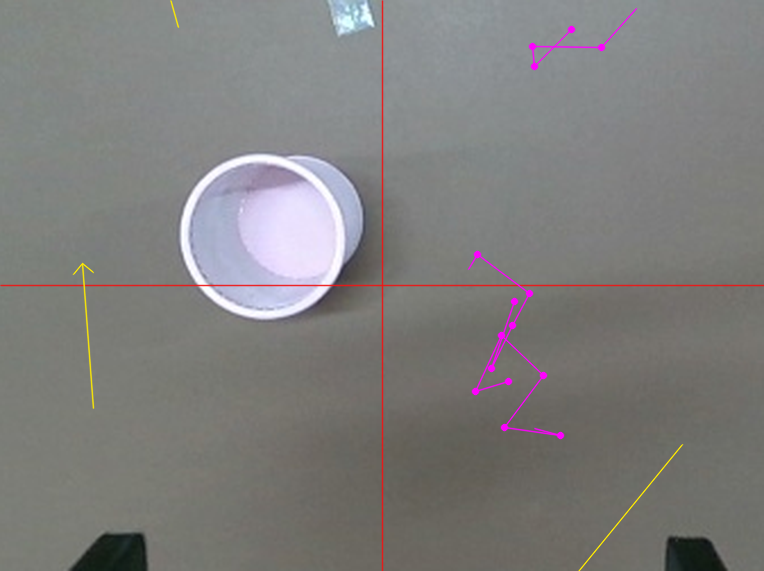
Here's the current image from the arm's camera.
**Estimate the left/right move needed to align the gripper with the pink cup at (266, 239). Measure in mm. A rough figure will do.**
Left 120 millimeters

